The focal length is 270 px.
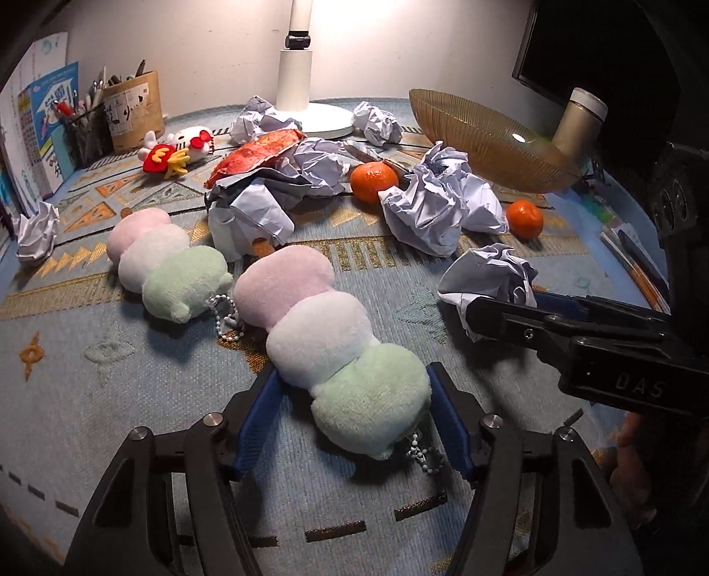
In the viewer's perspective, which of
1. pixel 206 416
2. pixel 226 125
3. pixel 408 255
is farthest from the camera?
pixel 226 125

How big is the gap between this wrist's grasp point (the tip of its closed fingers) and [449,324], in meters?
0.07

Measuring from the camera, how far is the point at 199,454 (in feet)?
0.19

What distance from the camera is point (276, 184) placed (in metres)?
0.16

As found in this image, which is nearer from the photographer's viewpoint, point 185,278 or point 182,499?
point 182,499

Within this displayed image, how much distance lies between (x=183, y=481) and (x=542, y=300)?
0.731 ft

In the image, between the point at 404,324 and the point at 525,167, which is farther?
the point at 525,167

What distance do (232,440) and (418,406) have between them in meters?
0.07

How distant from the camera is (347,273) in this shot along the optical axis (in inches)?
6.71

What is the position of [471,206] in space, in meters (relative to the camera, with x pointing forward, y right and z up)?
(0.201, 0.099, 0.073)

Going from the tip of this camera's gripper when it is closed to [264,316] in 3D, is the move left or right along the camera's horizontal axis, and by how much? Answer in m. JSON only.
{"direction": "left", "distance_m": 0.040}

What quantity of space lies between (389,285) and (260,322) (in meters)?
0.08

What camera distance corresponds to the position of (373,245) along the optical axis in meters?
0.19

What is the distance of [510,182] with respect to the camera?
9.97 inches

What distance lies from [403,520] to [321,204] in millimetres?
217

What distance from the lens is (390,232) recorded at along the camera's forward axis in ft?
0.66

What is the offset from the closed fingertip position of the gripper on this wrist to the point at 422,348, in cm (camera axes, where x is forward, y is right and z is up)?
(1.4, 4.0, 0.5)

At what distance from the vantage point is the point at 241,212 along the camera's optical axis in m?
0.14

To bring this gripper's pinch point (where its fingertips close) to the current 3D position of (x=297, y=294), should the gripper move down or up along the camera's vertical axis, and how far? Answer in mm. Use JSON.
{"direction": "up", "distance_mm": 35}

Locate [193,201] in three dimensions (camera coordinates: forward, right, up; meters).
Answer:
(0.200, -0.138, 0.082)

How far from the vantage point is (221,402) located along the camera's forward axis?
112mm

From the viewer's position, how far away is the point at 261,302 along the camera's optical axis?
12.1cm

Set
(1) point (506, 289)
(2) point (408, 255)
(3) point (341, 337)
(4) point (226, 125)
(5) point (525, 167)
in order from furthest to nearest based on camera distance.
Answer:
(4) point (226, 125) > (5) point (525, 167) > (2) point (408, 255) > (1) point (506, 289) > (3) point (341, 337)

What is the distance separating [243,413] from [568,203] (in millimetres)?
524

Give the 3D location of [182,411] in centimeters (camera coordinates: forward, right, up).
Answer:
(10.5, -8.2, -5.6)

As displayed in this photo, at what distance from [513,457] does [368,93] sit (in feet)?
1.72
